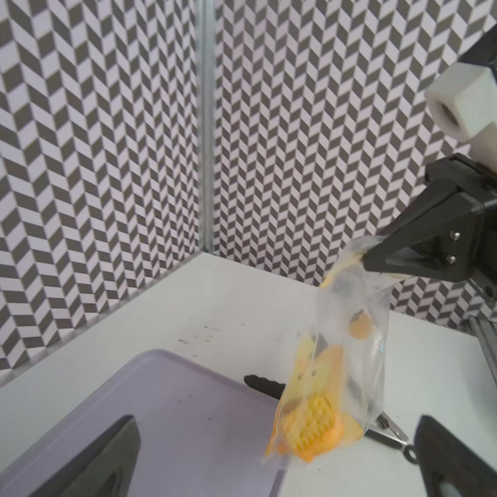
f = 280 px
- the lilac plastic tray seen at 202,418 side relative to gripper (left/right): Left.
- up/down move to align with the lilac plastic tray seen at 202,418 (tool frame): 256 mm down.
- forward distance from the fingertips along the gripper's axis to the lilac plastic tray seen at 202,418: 184 mm.
